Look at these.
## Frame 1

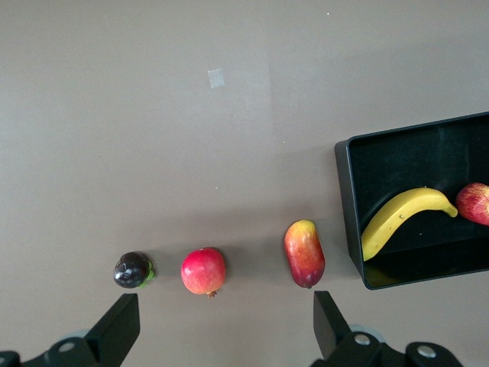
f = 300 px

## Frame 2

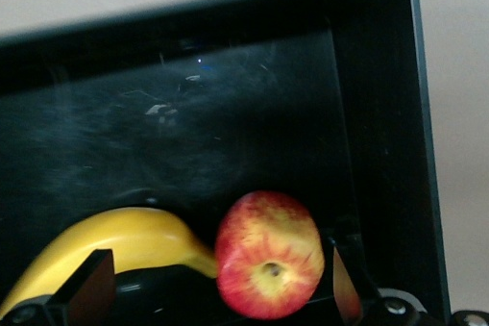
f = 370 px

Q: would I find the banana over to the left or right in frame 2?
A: left
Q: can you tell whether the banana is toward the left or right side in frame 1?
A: right
